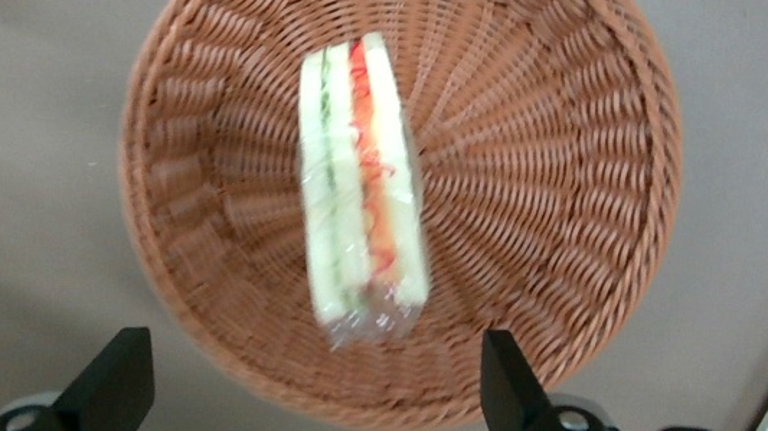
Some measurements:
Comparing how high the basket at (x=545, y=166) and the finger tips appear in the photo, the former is higher.
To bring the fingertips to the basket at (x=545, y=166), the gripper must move 0.120 m right, 0.020 m up and 0.167 m forward.
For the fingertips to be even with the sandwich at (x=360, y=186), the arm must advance 0.092 m.
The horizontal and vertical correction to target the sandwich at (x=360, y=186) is 0.012 m right and 0.025 m up.
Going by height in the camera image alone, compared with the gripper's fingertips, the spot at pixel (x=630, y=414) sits lower.
